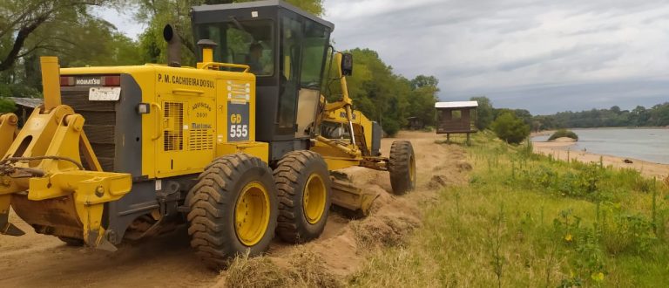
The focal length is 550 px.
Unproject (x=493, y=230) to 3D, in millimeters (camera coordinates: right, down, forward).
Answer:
(2083, 1136, 7223)

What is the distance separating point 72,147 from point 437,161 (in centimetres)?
1741

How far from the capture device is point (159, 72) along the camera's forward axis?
17.7 ft

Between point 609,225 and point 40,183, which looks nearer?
point 40,183

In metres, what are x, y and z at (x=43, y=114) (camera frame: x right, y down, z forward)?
(-2.55, -0.26, 4.82)

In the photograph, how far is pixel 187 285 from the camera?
5043mm

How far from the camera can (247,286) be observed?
447 cm

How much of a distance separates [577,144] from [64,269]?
218ft

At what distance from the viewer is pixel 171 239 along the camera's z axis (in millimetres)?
6773

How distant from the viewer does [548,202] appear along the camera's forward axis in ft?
33.4

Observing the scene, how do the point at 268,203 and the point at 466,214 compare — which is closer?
the point at 268,203

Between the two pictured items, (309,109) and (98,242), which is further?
(309,109)

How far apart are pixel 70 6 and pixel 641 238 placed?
26.4 meters

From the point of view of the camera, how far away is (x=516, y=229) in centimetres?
737

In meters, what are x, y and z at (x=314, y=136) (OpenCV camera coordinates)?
(-0.32, -0.11, 8.52)

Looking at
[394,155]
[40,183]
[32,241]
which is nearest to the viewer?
[40,183]

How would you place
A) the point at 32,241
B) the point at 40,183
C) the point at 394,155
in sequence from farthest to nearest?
1. the point at 394,155
2. the point at 32,241
3. the point at 40,183

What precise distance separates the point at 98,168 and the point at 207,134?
1297 millimetres

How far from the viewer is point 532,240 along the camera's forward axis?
6883mm

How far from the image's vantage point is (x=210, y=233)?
16.5 feet

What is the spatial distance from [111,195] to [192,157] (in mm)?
1342

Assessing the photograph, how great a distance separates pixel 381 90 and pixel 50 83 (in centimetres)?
4896

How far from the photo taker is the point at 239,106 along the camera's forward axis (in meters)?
6.50
